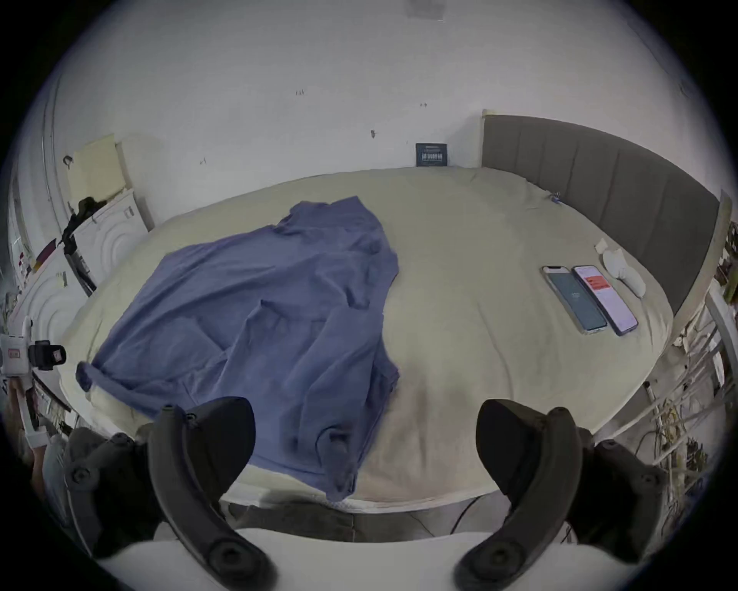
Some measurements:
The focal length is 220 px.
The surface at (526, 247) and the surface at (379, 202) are 36.4 cm apart.
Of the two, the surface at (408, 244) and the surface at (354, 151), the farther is the surface at (354, 151).
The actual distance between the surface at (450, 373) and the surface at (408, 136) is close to 115.9 cm.
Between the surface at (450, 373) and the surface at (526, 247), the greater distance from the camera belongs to the surface at (526, 247).
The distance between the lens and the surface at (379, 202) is 53.1 cm.
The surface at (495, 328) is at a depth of 23.1 cm.
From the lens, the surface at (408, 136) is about 92.4 cm away.
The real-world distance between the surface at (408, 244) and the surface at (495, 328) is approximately 20.4 cm.
